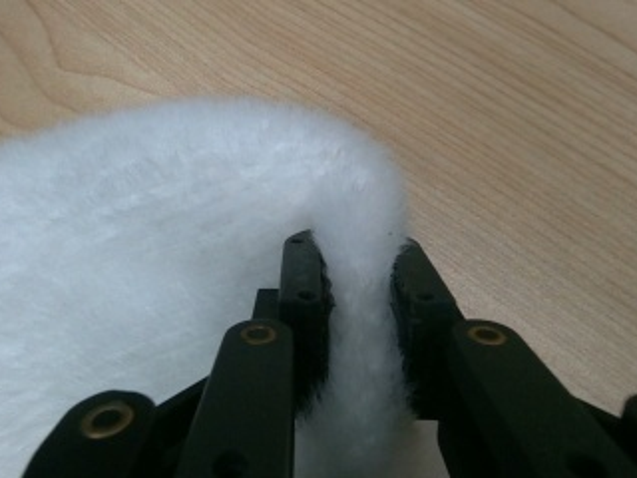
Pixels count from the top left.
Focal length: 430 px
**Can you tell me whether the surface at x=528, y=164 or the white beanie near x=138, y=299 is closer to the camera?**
I'd say the white beanie near x=138, y=299.

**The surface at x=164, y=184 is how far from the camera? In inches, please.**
It's roughly 4.1 inches from the lens.

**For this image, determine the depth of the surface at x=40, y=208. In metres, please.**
It's about 0.119 metres away.

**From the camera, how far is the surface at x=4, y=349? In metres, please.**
0.118 metres from the camera.

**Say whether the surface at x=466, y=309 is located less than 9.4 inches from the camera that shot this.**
Yep.

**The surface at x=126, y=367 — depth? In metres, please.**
That's 0.093 metres.

